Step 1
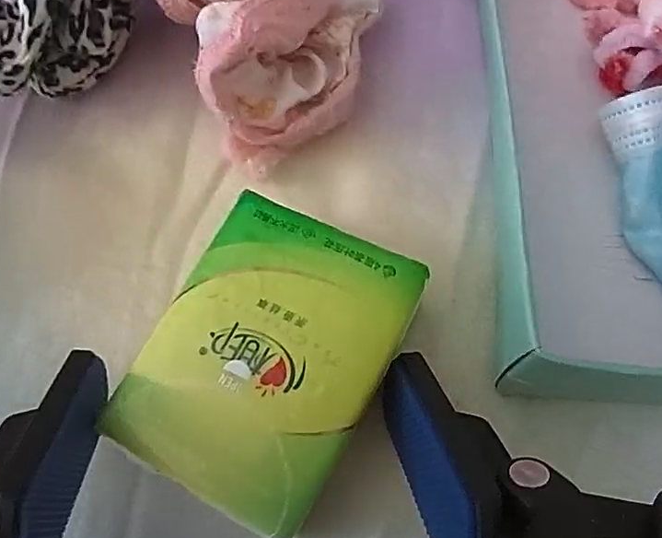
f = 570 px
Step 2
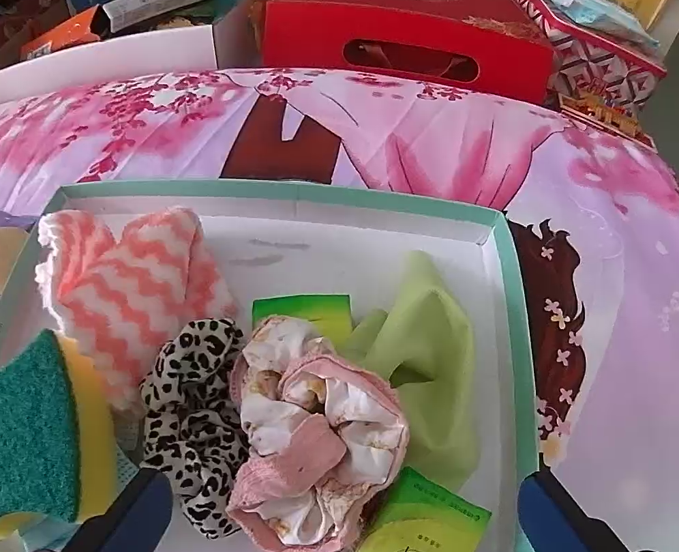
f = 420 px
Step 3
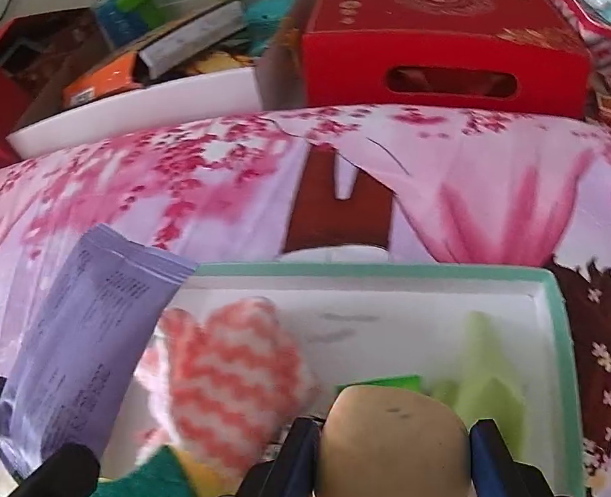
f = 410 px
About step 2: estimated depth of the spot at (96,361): 14.1 cm
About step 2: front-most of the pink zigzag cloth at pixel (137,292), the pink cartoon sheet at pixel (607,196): the pink zigzag cloth
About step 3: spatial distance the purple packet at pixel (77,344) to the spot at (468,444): 12.5 cm
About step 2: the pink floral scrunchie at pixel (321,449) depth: 13.1 cm
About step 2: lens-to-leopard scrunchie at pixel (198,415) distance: 15.1 cm
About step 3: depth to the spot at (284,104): 47.6 cm
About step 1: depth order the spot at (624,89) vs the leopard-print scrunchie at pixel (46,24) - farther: the spot at (624,89)
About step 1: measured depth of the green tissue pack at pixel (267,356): 10.8 cm
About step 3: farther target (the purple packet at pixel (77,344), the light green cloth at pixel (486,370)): the light green cloth
